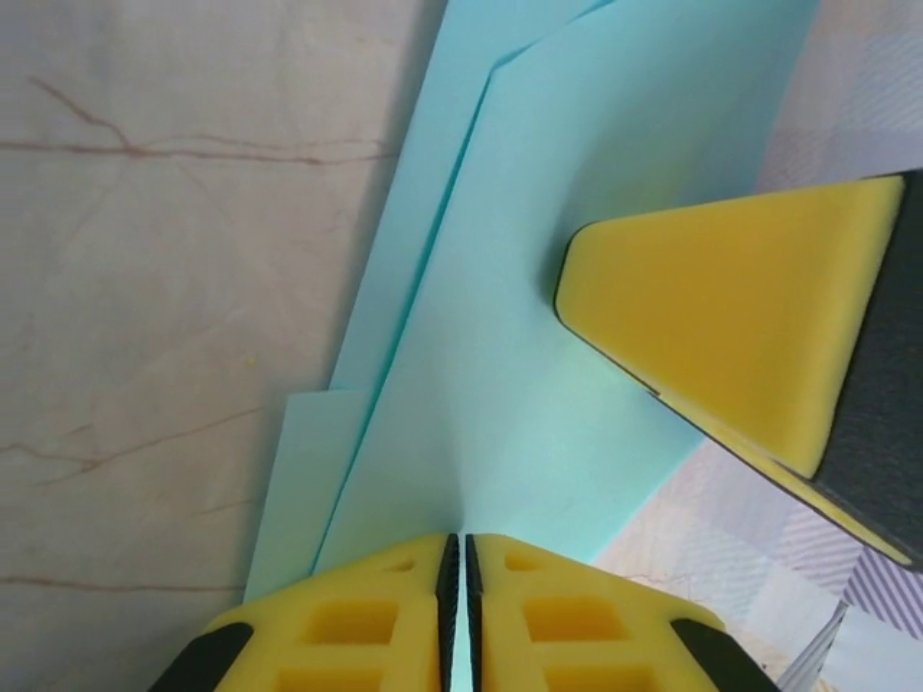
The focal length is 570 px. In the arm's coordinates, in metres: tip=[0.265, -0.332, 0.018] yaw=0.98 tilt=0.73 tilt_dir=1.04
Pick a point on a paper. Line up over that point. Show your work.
Paper: pixel (508, 428)
Going straight down, the gripper lands at: (448, 554)
Gap right in the image ≈ 0.013 m
Gap up in the image ≈ 0.020 m
Image right, in the arm's axes = (cos(yaw), sin(yaw)) = (cos(0.98), sin(0.98)) = (0.557, 0.830)
Image up, in the arm's axes = (-sin(yaw), cos(yaw)) = (-0.830, 0.557)
Move = gap right × image right + gap up × image up = 0.013 × (0.557, 0.830) + 0.020 × (-0.830, 0.557) = (-0.009, 0.022) m
Target = tip + move = (0.265, -0.332) + (-0.009, 0.022) = (0.256, -0.310) m
Length of the move = √((-0.009)² + 0.022²) = 0.024 m
Lined up before the move (within 0.02 m)? 0.024 ≥ 0.02, so no
